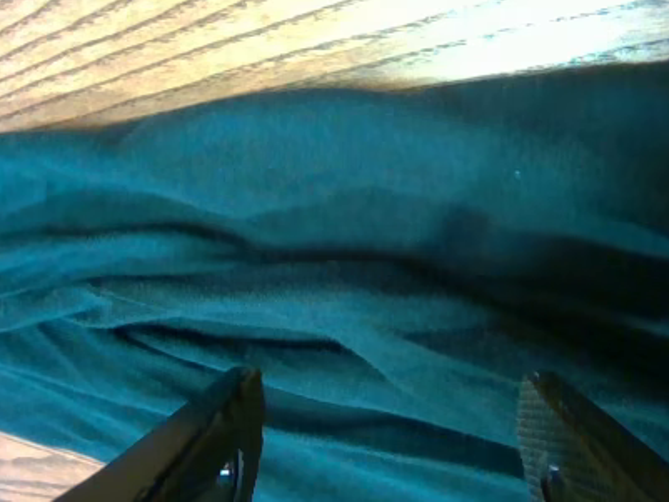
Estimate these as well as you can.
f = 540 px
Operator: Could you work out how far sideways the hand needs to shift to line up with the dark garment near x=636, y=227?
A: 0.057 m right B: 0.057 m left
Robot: A
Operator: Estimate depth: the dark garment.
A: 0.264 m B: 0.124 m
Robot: B
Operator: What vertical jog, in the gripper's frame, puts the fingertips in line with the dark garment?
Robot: 0.014 m up
